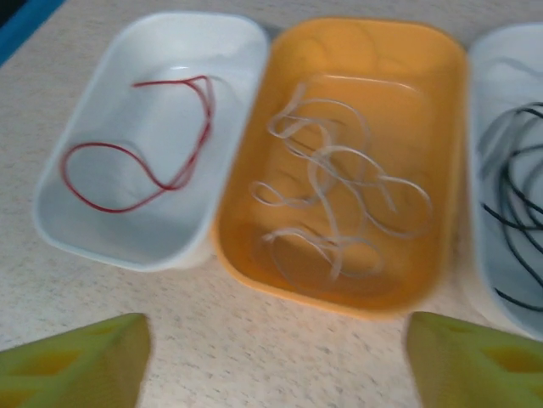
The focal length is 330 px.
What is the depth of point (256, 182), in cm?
30.2
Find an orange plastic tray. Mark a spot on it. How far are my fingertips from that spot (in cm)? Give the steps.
Where the fingertips would meet: pixel (277, 331), depth ≈ 9.3 cm
Orange plastic tray: pixel (399, 71), depth ≈ 31.4 cm
Forward = object depth - fingertip depth = 31.4 - 9.3 = 22.1 cm
Right of the fingertips ≈ 11.9 cm
Down from the fingertips ≈ -16.4 cm
Total distance = √(forward² + right² + down²) = √(22.1² + 11.9² + (-16.4)²) = 30.0 cm
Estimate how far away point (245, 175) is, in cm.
27.8
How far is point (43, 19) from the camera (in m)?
0.494
